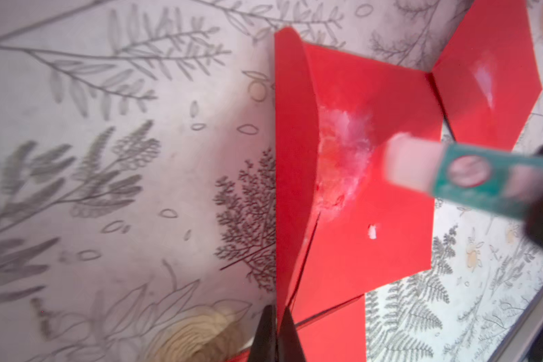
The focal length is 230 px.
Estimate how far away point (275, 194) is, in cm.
9.3
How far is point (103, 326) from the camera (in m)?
0.073
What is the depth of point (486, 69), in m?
0.139
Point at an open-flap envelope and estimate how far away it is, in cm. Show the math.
Pixel: (371, 99)
Opposite edges: (358, 56), (360, 294)
Size in the image = √((360 − 358)² + (294 − 56)²) = 238 px
Actual size ≈ 10.7 cm
Depth = focal length × actual size ÷ size in the image = 230 × 10.7 ÷ 238 = 10.3 cm
